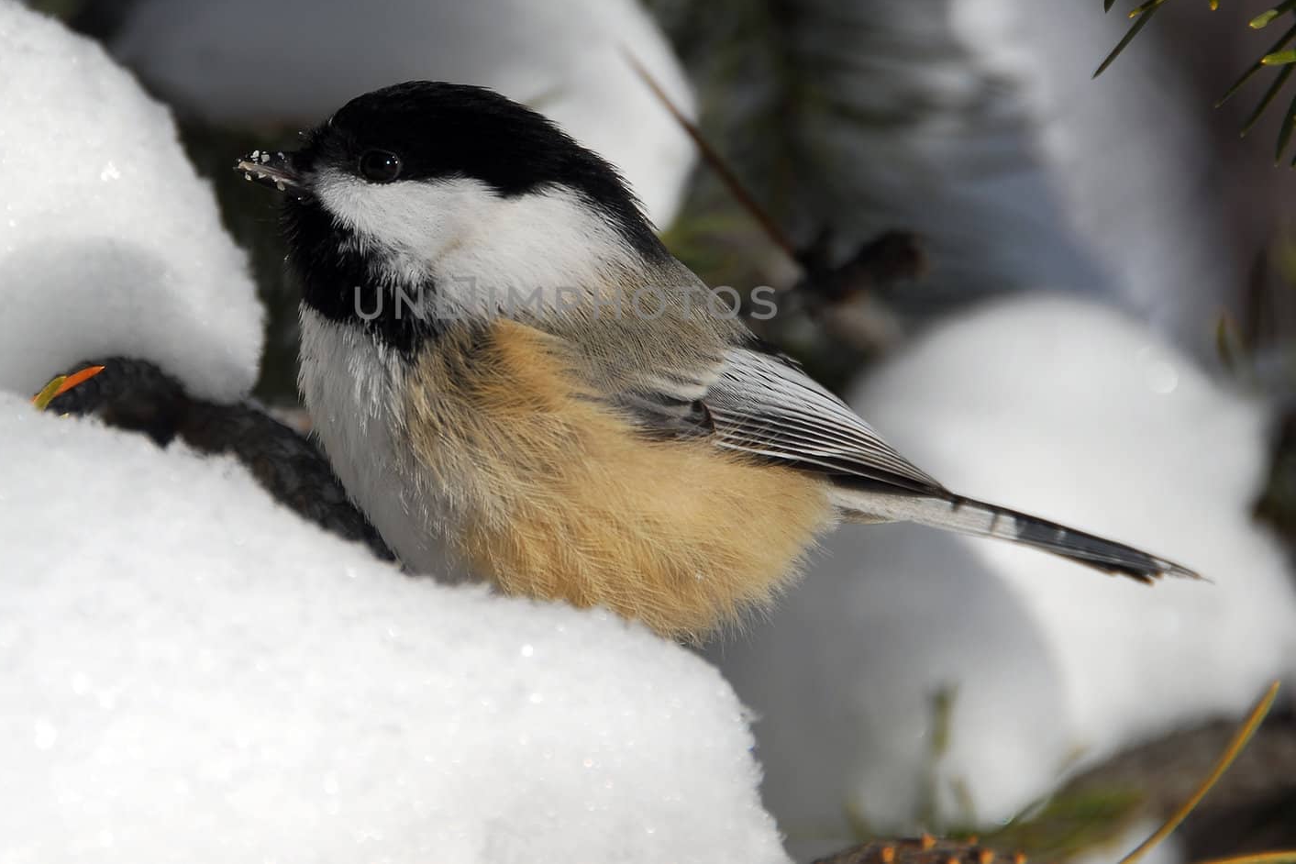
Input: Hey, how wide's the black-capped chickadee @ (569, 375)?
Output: approximately 4.7 centimetres
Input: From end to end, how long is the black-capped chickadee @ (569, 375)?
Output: approximately 12.0 centimetres
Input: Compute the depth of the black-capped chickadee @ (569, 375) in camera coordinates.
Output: approximately 18.4 centimetres
